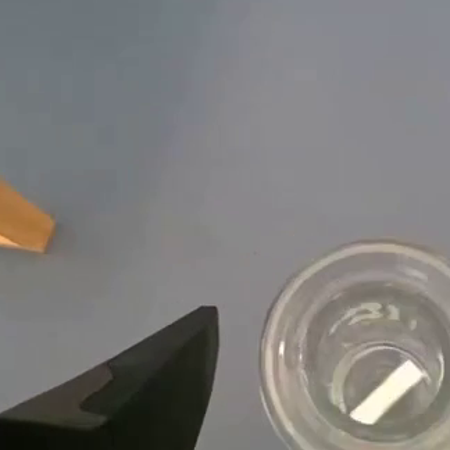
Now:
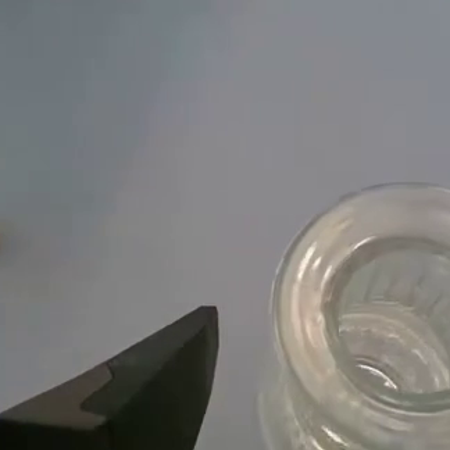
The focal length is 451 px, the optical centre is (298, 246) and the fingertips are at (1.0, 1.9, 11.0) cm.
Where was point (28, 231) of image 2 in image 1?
[82, 219]
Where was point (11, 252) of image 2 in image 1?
[70, 241]
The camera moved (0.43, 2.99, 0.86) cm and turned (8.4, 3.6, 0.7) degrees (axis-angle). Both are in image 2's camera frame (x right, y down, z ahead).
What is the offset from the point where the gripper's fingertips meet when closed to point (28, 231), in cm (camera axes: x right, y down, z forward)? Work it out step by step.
Same point in image 1: (82, 219)
Lens distortion: small
With the camera's turn undone = (82, 219) rotated by (-8.4, -3.6, -0.7) degrees = (45, 288)
Disparity in y = 288 - 231 = 57 px
Pixels from centre = 288 - 246 = 42 px
Depth = (focal length * move down - pixels from centre * move ahead) / disparity = (451 * 2.99 - 42 * 0.86) / 57 = (1348.49 - 36.12) / 57 = 1312.37 / 57 = 23.0 cm
Right of the camera = (x - centre x) * depth / focal length = (28 - 298) * 23.0 / 451 = -13.8 cm
Down from the camera = (y - centre y) * depth / focal length = (231 - 246) * 23.0 / 451 = -0.8 cm
From the fingertips = (right, down, depth) - fingertips = (-13.8, -0.8, 23.0) - (1.0, 1.9, 11.0) = (-14.8, -2.7, 12.0) cm
Between the fingers? no
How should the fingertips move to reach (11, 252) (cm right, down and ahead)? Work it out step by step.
Same point in image 1: (70, 241)
Lens distortion: small
With the camera's turn undone = (70, 241) rotated by (-8.4, -3.6, -0.7) degrees = (31, 312)
Disparity in y = 312 - 252 = 60 px
Pixels from centre = 312 - 246 = 66 px
Depth = (focal length * move down - pixels from centre * move ahead) / disparity = (451 * 2.99 - 66 * 0.86) / 60 = (1348.49 - 56.76) / 60 = 1291.73 / 60 = 21.5 cm
Right of the camera = (x - centre x) * depth / focal length = (11 - 298) * 21.5 / 451 = -13.7 cm
Down from the camera = (y - centre y) * depth / focal length = (252 - 246) * 21.5 / 451 = 0.3 cm
From the fingertips = (right, down, depth) - fingertips = (-13.7, 0.3, 21.5) - (1.0, 1.9, 11.0) = (-14.7, -1.6, 10.5) cm
Between the fingers? no
